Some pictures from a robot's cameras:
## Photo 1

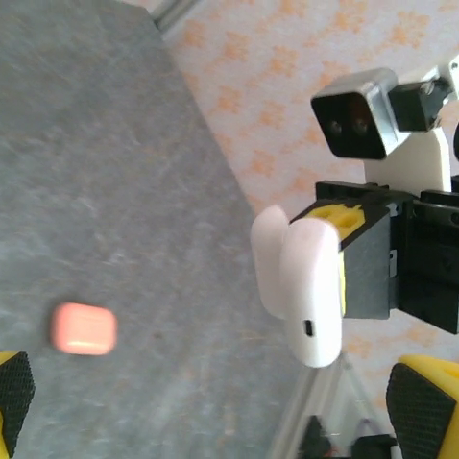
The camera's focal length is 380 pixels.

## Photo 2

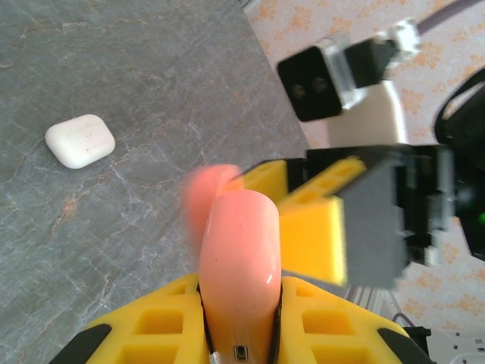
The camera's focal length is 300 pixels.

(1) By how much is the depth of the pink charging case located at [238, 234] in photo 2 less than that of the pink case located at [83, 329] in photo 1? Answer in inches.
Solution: 10.6 inches
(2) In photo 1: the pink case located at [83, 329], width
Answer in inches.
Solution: 2.4 inches
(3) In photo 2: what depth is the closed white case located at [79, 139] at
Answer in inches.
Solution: 10.9 inches
